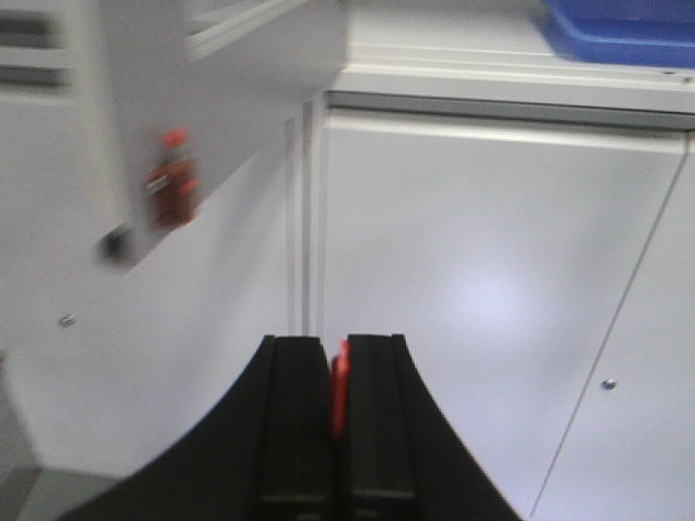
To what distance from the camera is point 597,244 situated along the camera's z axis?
691mm

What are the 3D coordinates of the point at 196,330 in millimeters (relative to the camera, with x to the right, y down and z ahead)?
(-238, 162, 923)

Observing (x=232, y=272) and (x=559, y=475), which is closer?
(x=232, y=272)

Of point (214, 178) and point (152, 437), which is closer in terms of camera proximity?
point (214, 178)

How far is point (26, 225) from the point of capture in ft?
2.829

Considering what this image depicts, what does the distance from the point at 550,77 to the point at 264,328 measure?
565 mm

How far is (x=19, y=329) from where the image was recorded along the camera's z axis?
3.336 feet

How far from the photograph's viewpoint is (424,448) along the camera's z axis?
81 mm

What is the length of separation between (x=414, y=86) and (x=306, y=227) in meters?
0.253

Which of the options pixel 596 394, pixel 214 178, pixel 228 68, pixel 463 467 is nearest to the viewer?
pixel 463 467

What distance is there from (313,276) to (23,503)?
2.474ft

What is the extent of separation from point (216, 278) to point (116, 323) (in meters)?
0.242

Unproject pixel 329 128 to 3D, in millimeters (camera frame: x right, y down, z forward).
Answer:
(-6, -136, 674)

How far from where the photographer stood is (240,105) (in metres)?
0.346

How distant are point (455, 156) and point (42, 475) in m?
1.046

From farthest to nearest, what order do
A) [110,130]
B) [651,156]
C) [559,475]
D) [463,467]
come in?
[559,475], [651,156], [110,130], [463,467]

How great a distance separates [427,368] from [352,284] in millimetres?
180

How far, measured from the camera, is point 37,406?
1028mm

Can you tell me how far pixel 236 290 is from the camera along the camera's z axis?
33.66 inches

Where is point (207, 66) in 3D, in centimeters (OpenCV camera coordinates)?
(-6.8, -9.1, 28.9)

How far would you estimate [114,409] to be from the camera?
1107 millimetres

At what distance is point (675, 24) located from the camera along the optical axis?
79.0cm

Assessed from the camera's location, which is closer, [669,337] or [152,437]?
[669,337]
